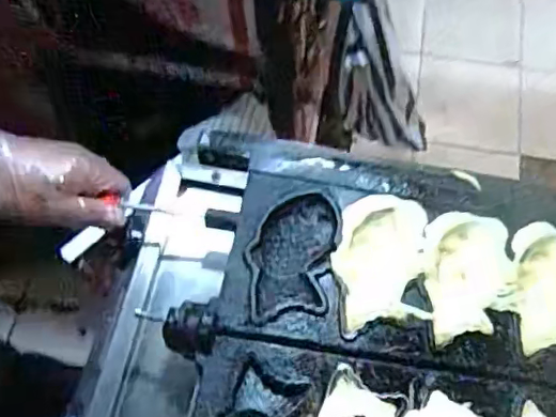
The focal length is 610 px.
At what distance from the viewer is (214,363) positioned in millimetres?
512

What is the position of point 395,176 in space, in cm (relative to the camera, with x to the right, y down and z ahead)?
(12.0, -3.1, 60.3)

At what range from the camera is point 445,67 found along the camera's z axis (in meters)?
1.858

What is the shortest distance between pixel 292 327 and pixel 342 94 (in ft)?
2.389

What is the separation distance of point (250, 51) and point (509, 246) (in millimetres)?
437

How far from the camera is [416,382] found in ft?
1.620

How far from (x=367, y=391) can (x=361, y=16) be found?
79.4 centimetres

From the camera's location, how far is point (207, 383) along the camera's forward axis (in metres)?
0.509

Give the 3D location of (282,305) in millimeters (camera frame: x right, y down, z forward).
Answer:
(6, 85, 527)

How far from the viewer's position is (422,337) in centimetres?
51.0

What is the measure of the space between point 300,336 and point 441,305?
0.127 meters

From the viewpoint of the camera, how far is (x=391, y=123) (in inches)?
47.42

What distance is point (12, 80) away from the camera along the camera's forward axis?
886mm

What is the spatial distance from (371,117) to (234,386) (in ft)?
2.720

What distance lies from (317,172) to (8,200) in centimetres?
27.2

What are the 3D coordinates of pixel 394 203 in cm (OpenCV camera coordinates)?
(11.2, -0.4, 56.8)

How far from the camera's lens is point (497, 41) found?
7.013ft

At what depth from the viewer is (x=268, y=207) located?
57.9 centimetres
